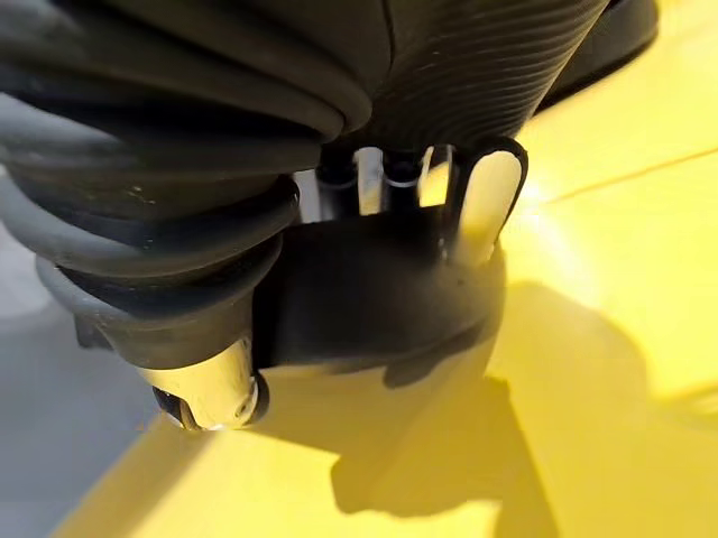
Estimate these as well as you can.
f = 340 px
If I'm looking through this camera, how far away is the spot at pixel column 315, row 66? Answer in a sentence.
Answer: Judging by eye, the spot at pixel column 315, row 66 is 0.051 meters from the camera.
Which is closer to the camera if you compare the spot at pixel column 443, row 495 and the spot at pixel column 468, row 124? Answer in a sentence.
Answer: Looking at the spot at pixel column 443, row 495 and the spot at pixel column 468, row 124, what sits nearer the lens is the spot at pixel column 468, row 124.
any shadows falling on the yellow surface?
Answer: Yes, there are.
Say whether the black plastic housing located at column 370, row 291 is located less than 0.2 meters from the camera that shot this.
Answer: Yes.
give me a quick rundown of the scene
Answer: It's a close-up of dark, ribbed parts with a few shiny pieces, over a bright yellow surface. Strong light throws hard-edged shadows across the yellow, and there's a blurry grey area on the left.
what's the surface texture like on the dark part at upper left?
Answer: It has thick rounded folds, like a rubber bellows.
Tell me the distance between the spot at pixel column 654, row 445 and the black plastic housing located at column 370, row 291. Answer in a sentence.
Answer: The Euclidean distance from the spot at pixel column 654, row 445 to the black plastic housing located at column 370, row 291 measures 0.081 meters.
